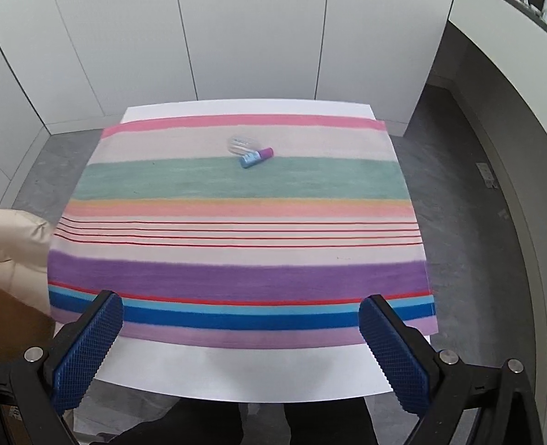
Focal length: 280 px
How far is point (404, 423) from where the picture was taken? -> Roughly 63.7 centimeters
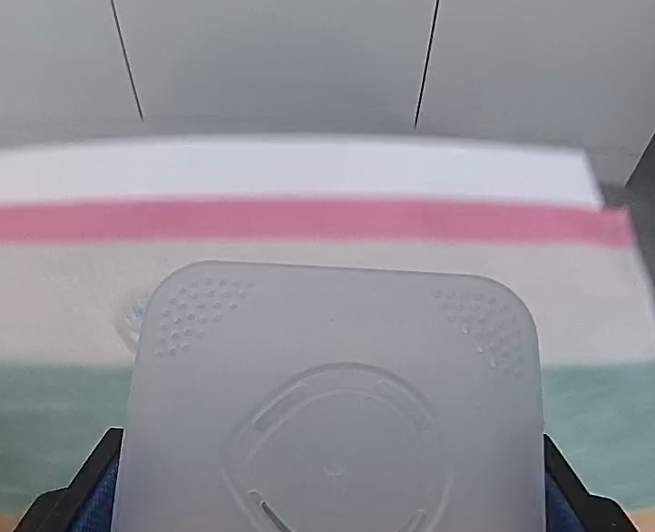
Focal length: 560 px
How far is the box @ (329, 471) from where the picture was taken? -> Roughly 10.2 centimeters
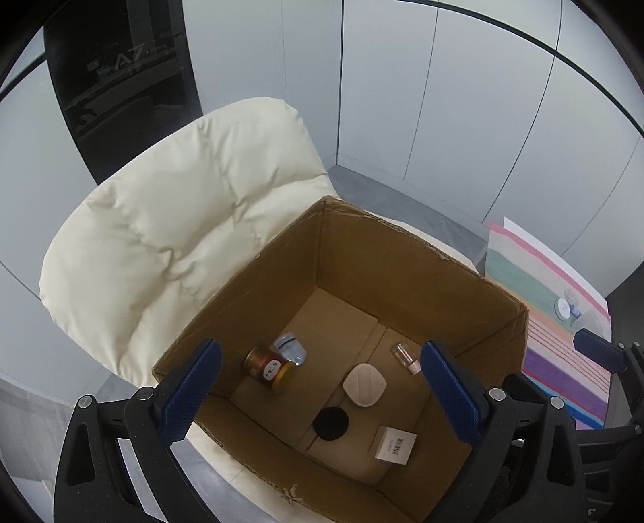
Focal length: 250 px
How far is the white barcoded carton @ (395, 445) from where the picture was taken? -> Roughly 27.5 centimeters
